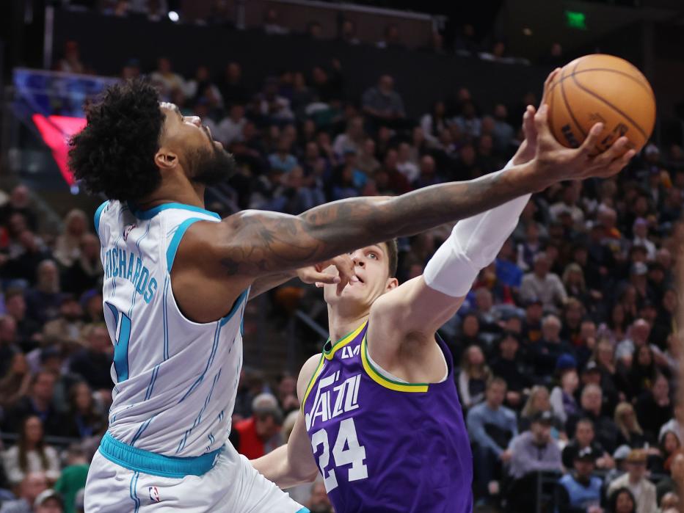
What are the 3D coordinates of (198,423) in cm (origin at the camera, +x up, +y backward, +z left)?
(-54, -323, 46)

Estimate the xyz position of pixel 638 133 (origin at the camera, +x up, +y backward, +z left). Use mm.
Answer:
(364, -2981, -879)

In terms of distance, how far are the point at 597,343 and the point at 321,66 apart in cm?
686

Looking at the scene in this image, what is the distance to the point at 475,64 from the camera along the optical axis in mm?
17585

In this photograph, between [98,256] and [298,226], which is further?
[98,256]

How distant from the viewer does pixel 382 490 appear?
3.69m

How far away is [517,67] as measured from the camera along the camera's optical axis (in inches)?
697

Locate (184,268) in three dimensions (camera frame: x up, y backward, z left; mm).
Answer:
(-36, -3116, 489)

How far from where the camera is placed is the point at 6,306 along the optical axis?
940cm

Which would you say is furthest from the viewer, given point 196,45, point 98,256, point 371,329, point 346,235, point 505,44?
point 505,44

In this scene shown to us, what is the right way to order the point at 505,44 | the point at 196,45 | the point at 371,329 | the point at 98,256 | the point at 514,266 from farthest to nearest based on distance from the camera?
the point at 505,44, the point at 196,45, the point at 514,266, the point at 98,256, the point at 371,329

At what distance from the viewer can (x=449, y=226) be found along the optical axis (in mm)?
12488

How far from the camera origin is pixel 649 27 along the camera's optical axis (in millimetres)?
20831

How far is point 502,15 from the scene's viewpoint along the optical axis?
20.4m

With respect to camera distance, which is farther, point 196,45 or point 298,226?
point 196,45

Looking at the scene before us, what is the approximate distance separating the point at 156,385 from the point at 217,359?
21 cm

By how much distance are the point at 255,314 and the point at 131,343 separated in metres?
8.61

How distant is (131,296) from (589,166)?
58.4 inches

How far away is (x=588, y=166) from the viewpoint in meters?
2.81

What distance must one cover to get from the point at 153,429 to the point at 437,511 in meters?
1.11

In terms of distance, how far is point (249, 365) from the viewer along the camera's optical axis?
37.3 feet

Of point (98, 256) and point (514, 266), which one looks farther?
point (514, 266)

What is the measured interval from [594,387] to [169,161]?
8.20 meters
